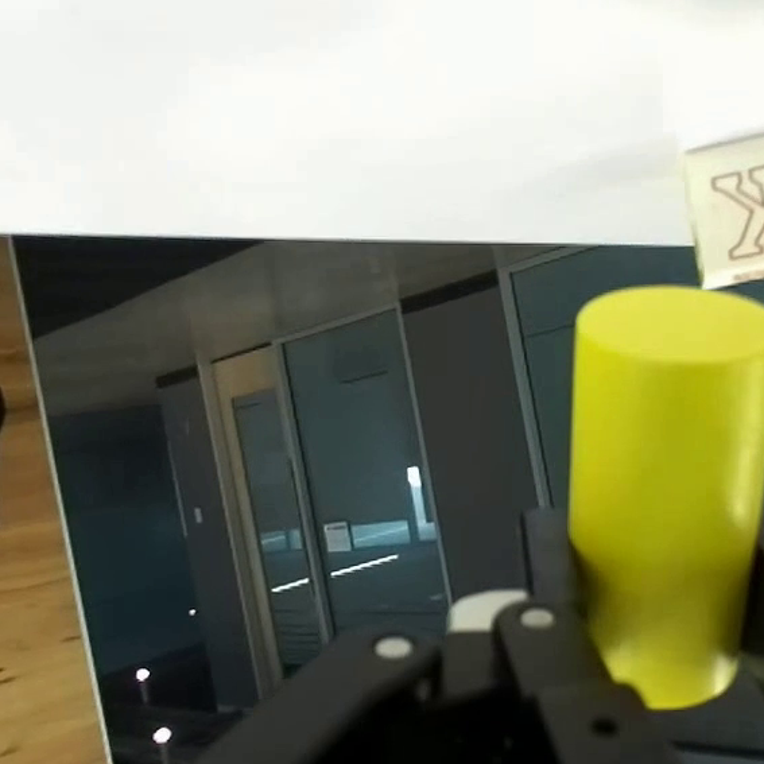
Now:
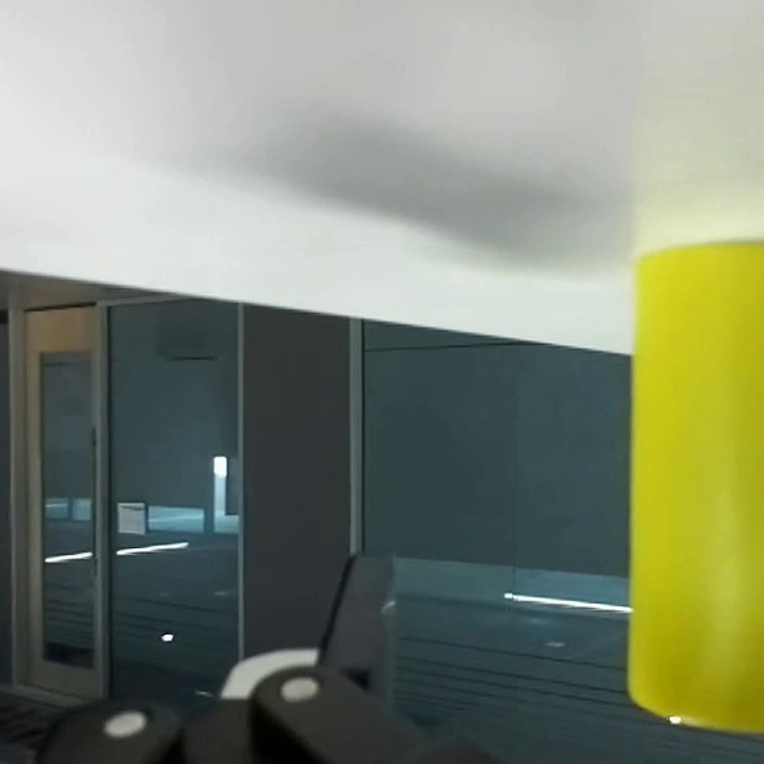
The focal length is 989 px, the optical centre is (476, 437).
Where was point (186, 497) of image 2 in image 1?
[386, 511]
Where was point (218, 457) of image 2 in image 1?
[411, 468]
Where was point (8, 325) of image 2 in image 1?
[199, 378]
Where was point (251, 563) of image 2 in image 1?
[451, 563]
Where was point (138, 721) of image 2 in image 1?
on the gripper
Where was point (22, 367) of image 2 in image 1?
[217, 414]
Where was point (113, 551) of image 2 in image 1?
[327, 569]
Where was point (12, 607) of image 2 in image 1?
[248, 636]
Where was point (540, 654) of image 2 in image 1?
hidden
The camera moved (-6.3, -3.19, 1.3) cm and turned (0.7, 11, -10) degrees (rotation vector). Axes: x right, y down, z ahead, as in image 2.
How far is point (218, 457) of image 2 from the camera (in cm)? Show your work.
Same point in image 1: (411, 468)
Lens distortion: small
With the camera's turn undone = (411, 468) rotated by (-0.7, -11, 10) degrees = (211, 452)
Shift in x = 211 - 218 = -7 px, too small to triangulate
Depth ~ 429.6 cm
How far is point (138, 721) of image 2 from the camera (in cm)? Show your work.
Same point in image 1: it moves with the camera, so can't triangulate
Depth ~ 10.4 cm
